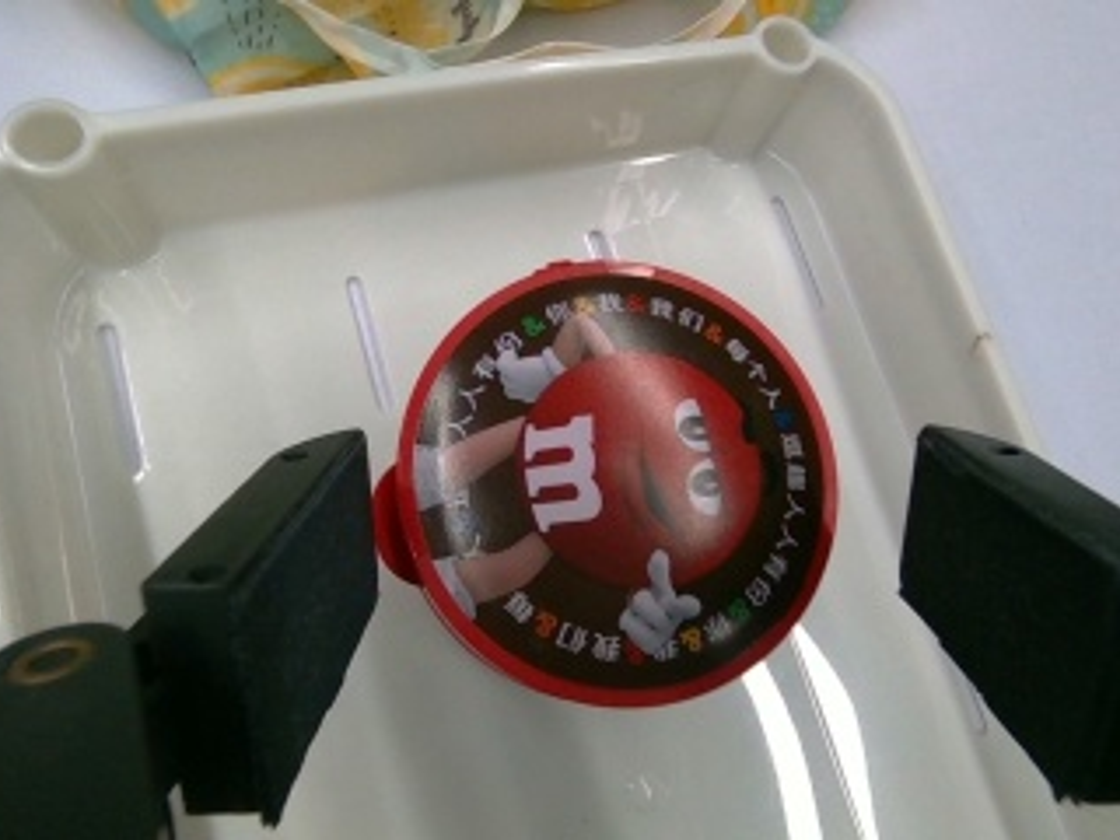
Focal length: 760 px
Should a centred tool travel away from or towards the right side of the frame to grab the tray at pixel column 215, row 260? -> Away from
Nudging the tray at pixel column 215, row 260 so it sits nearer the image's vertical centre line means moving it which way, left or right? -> Right
